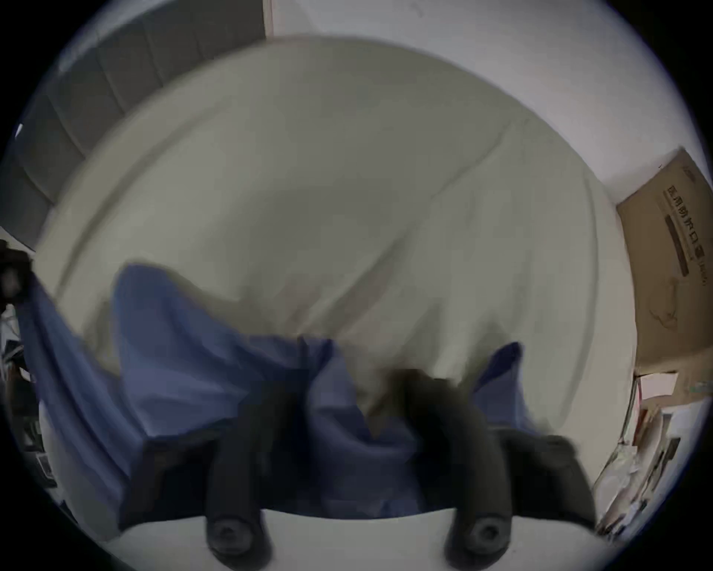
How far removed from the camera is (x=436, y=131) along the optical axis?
0.154m

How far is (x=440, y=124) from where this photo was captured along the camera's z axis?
15.9 cm

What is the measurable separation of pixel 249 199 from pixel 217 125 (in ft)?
0.404

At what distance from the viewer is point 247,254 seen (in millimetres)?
105

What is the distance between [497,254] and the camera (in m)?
0.124

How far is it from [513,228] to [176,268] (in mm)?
237

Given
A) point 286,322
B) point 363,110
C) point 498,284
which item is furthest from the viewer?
point 363,110

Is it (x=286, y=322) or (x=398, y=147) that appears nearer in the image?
(x=286, y=322)

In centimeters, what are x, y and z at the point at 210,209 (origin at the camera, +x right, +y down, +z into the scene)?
(-9.5, -4.9, 11.0)

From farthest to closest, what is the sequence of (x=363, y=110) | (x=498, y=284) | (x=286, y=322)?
(x=363, y=110)
(x=498, y=284)
(x=286, y=322)

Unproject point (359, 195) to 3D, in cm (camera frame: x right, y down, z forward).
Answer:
(0.2, -5.5, 12.2)

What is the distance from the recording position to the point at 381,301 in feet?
0.365

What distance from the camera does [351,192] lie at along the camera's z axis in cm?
12.2

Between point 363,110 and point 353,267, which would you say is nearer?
point 353,267

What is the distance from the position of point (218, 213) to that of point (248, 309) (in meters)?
0.066

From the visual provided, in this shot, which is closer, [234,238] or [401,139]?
[234,238]

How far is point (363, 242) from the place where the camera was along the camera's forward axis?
0.115 meters

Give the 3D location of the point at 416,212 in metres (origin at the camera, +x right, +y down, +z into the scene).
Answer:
(0.038, -0.046, 0.123)

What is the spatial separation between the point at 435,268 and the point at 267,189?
11.5 centimetres

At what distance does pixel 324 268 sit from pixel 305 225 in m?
0.028

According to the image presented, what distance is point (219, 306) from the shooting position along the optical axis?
0.097 m

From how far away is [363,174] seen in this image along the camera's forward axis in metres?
0.128

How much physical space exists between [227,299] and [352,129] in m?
0.155
